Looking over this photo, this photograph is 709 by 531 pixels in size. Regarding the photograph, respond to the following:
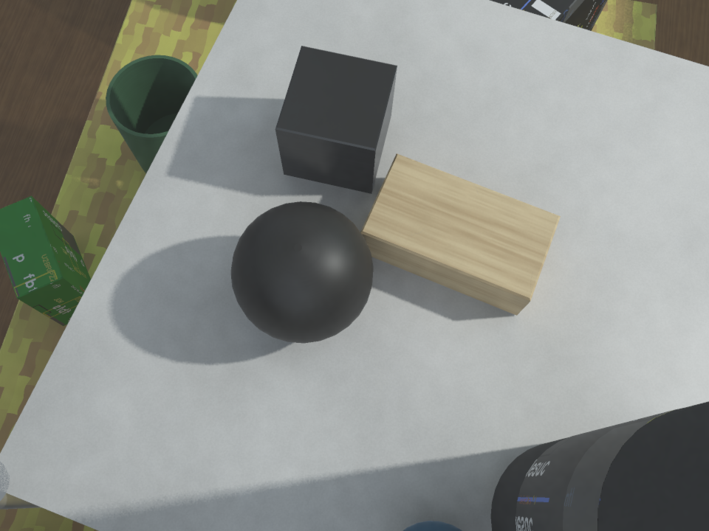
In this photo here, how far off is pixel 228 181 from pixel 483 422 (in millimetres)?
153

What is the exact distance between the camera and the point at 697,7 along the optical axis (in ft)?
5.73

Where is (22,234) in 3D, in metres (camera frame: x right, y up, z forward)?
(-0.245, 0.023, 0.492)

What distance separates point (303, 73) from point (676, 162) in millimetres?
176

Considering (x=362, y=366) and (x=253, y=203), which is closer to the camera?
(x=362, y=366)

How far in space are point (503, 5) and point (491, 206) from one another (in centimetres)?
12.5

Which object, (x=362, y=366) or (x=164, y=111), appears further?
(x=164, y=111)

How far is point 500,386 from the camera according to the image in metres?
0.27

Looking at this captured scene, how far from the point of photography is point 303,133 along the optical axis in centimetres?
26.4

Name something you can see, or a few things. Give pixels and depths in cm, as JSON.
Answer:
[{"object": "cube", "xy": [336, 119], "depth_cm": 26.7}, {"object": "block", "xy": [459, 234], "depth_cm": 27.0}]

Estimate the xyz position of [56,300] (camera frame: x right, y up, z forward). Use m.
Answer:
(-0.227, -0.027, 0.508)

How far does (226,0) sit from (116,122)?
21.9cm

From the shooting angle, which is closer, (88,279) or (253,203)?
(253,203)

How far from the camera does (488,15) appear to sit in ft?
1.10

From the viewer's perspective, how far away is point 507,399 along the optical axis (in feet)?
0.89

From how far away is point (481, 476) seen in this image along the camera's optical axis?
26.2 centimetres

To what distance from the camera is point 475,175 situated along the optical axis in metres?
0.30

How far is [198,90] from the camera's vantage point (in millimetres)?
318
